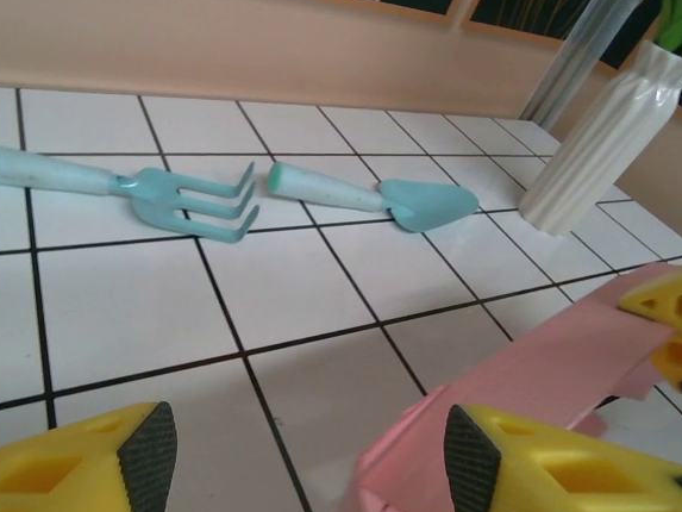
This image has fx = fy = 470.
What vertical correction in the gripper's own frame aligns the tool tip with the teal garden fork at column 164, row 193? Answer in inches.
Down by 1.6 in
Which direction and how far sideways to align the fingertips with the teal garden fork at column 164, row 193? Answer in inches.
Left by 4.1 in
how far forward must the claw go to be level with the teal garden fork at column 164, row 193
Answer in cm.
25.7 cm
